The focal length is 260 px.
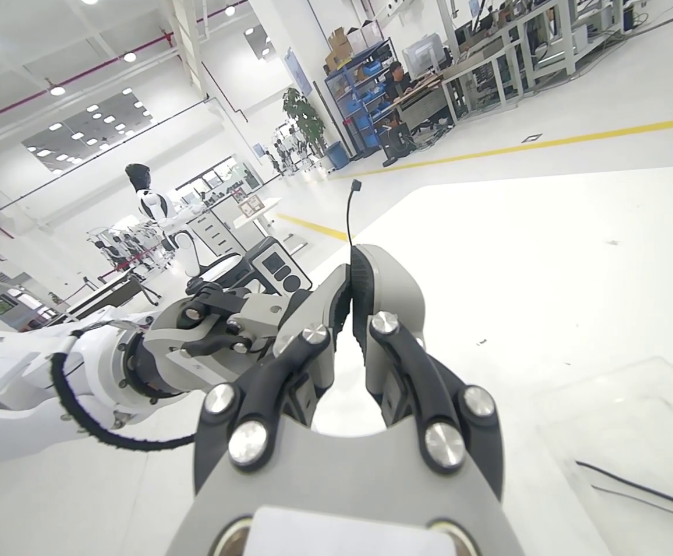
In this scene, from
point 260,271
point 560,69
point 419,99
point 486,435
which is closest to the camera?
point 486,435

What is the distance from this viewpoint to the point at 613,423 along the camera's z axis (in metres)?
0.19

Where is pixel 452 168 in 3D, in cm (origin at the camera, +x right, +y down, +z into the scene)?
(119.8, -112.6, 252.0)

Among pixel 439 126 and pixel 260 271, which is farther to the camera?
pixel 439 126

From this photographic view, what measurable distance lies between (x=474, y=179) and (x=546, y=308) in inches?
87.86

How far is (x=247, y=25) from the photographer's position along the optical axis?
548.1cm

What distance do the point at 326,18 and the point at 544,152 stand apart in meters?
4.51

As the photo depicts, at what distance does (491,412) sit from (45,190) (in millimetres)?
8332

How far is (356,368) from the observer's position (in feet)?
1.21

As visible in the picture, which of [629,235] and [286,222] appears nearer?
[629,235]

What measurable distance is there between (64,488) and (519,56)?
231.11 inches

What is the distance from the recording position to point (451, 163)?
264.2cm

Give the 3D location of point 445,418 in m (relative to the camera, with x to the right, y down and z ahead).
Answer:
(0.027, 0.034, 0.064)

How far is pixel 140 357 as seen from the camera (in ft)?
0.66

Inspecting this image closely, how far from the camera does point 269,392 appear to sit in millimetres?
72

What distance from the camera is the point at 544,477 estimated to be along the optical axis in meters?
0.20

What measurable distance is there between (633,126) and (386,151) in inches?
114.88

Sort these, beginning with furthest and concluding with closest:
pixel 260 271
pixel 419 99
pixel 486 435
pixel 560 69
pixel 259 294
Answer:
1. pixel 419 99
2. pixel 560 69
3. pixel 260 271
4. pixel 259 294
5. pixel 486 435

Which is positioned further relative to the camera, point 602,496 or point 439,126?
point 439,126

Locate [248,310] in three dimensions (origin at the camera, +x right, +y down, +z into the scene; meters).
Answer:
(-0.050, 0.018, 0.153)

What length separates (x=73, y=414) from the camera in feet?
0.52

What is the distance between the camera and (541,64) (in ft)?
9.23

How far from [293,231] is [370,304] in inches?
150.79
